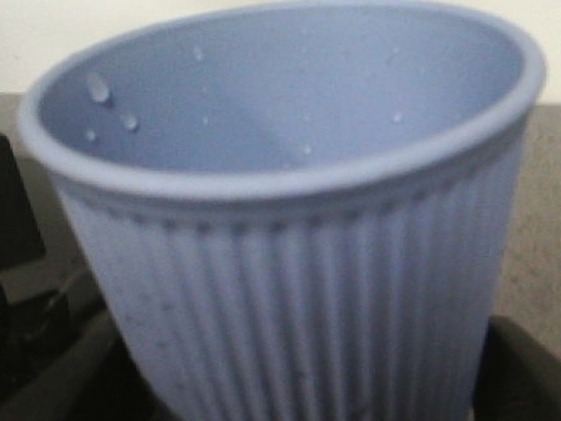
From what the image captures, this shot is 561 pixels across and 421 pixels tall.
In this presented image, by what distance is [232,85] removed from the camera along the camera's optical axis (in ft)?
0.39

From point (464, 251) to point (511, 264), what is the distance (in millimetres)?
185

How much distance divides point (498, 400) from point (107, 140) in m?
0.08

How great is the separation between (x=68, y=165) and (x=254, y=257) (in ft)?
0.07

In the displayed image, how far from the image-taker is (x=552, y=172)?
0.30 metres

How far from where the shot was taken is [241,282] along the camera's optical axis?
6.5 centimetres

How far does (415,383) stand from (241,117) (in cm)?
6.3

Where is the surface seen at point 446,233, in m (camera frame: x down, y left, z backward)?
(0.003, -0.018, -0.068)

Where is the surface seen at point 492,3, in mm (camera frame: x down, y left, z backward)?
(-112, -114, -330)

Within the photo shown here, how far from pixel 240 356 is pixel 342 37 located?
0.220 ft

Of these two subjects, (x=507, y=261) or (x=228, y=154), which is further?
(x=507, y=261)

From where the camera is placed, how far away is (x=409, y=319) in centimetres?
7.2

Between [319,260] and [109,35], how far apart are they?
36.9 centimetres

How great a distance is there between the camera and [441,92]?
10.5 cm

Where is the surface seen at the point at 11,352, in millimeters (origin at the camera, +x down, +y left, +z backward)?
(47, 89, -212)

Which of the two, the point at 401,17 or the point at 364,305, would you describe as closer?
the point at 364,305

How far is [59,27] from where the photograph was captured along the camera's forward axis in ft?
1.31

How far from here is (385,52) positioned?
0.11m

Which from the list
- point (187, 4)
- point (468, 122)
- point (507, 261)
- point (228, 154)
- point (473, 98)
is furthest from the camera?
point (187, 4)

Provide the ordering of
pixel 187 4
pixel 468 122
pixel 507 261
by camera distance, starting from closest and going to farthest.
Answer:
1. pixel 468 122
2. pixel 507 261
3. pixel 187 4

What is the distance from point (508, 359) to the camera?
0.322 ft

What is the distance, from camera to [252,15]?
0.12 m

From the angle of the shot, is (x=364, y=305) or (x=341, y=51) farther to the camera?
(x=341, y=51)
